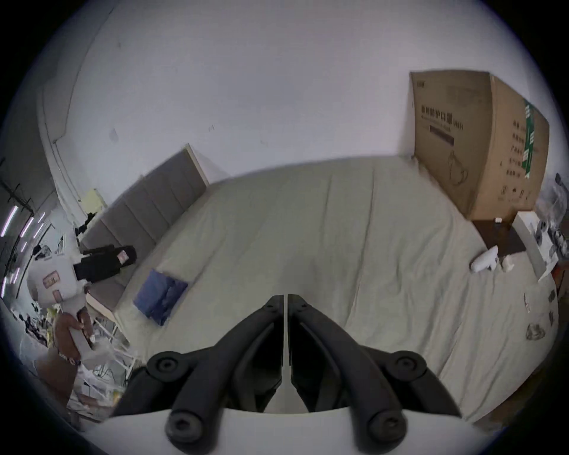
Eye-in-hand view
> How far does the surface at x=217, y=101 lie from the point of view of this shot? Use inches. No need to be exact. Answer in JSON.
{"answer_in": 32}
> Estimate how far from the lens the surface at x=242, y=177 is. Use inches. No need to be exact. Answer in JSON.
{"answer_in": 43}
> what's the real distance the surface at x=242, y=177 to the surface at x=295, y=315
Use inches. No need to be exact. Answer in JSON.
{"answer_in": 44}
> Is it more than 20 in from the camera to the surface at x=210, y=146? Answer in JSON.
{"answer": true}
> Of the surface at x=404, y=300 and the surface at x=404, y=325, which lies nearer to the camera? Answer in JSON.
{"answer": "surface at x=404, y=325"}
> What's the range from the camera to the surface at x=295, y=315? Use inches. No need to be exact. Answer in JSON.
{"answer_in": 3}
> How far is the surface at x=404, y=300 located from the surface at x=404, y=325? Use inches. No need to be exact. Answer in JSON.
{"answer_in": 2}
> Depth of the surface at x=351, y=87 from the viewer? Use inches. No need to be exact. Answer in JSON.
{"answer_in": 25}
